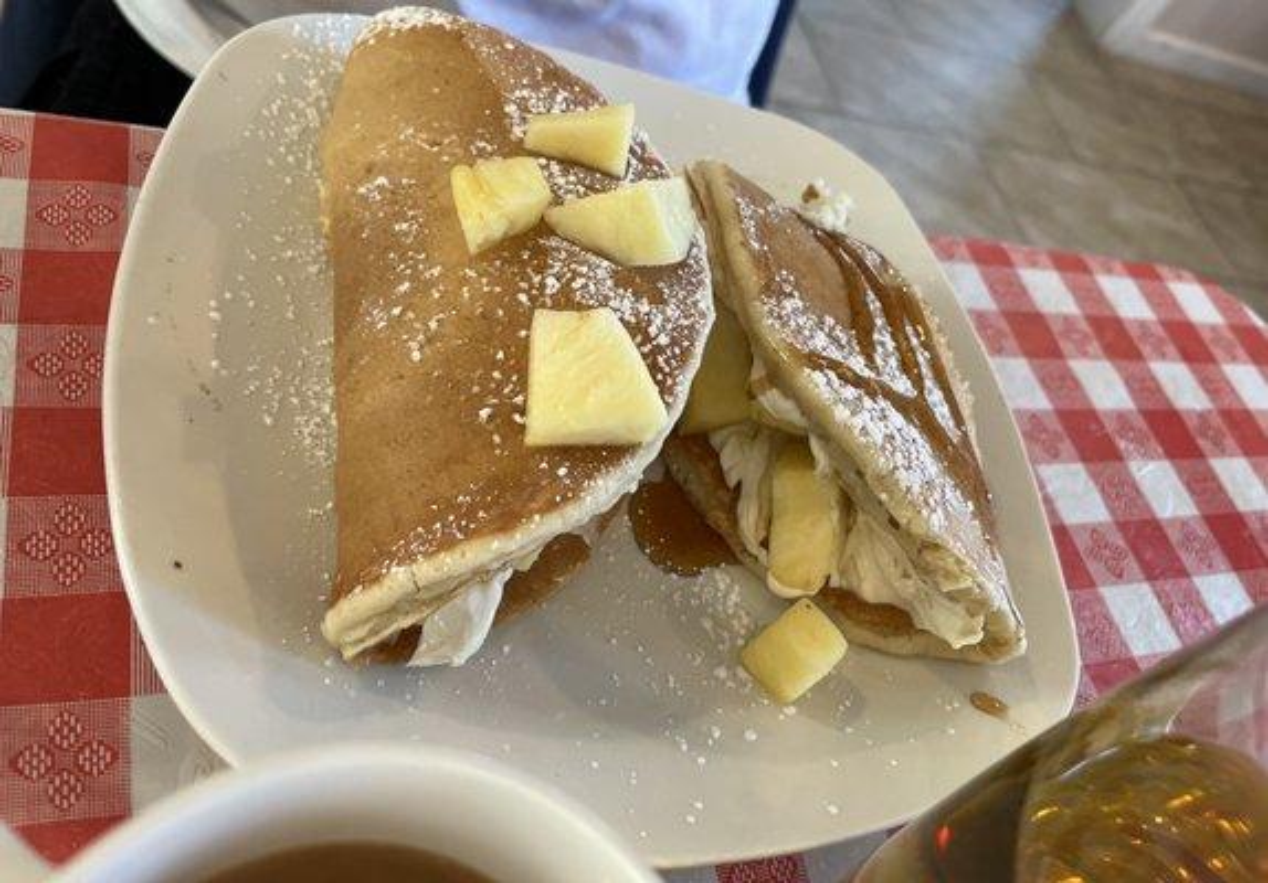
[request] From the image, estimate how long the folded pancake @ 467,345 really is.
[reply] close to 172 mm
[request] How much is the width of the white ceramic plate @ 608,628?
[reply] roughly 268 mm
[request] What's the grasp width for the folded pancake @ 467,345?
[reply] Around 98 mm across.
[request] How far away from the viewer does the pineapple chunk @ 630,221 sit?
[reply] Close to 522 mm.
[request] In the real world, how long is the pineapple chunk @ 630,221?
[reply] Looks like 41 mm.
